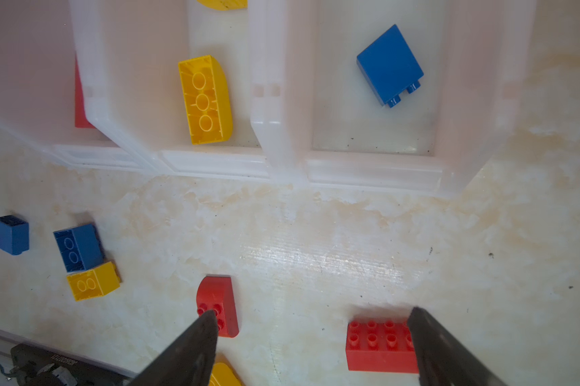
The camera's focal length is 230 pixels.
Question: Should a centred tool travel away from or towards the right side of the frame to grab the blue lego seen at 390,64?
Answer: towards

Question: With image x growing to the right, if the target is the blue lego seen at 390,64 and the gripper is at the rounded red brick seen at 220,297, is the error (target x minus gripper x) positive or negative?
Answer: positive

